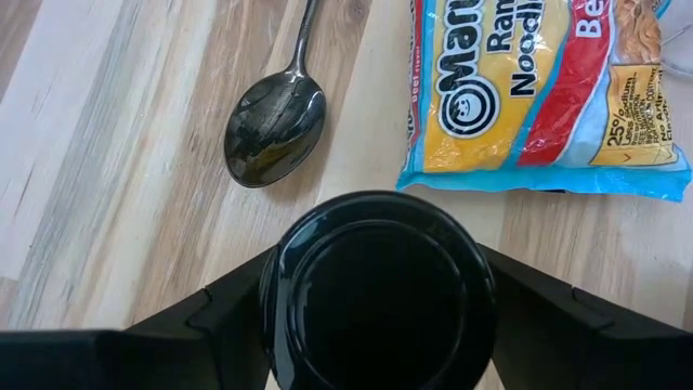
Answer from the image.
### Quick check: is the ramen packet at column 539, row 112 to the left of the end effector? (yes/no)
No.

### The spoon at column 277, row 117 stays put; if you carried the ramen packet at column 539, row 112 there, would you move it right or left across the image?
Left.

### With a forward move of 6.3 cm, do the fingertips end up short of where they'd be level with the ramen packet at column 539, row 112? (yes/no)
No.

